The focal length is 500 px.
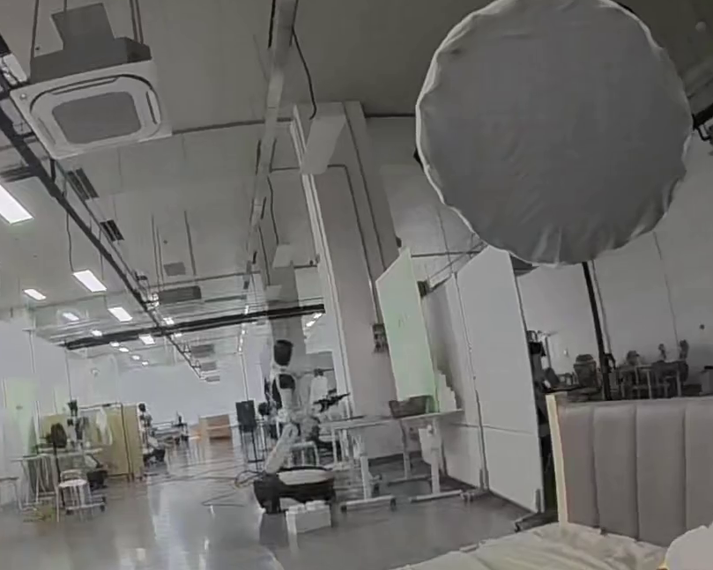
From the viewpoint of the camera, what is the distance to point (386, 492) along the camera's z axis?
4.292 metres

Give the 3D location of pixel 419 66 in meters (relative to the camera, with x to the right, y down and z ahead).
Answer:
(0.944, -2.832, 6.269)

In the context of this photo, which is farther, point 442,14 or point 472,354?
point 442,14

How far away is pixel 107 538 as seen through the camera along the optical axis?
138.06 inches

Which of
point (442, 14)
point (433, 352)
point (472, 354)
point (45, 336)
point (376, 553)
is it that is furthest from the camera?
point (45, 336)

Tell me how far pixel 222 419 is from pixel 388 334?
11.266 feet

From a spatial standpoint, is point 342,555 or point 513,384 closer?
point 342,555

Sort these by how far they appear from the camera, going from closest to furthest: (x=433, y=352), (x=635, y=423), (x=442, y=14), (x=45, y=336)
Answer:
1. (x=635, y=423)
2. (x=433, y=352)
3. (x=442, y=14)
4. (x=45, y=336)

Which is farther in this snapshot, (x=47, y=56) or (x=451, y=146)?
(x=47, y=56)

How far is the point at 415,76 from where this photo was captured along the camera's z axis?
6479 mm

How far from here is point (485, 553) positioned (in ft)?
3.941

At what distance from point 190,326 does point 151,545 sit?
446.8cm

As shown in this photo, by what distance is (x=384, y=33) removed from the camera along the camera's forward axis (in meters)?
5.591

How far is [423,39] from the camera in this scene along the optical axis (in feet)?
18.890

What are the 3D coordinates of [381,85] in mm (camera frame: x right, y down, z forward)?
(446, -2676, 6569)

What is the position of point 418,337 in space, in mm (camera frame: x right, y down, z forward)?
(549, 448, 4438)

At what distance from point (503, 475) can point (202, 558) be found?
7.317 feet

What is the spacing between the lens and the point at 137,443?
6.489m

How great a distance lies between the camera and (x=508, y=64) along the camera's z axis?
1.302 m

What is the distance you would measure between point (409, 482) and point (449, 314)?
1746mm

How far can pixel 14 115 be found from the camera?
372.4cm

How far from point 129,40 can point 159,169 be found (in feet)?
14.798

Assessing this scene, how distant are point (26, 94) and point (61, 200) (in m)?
2.307
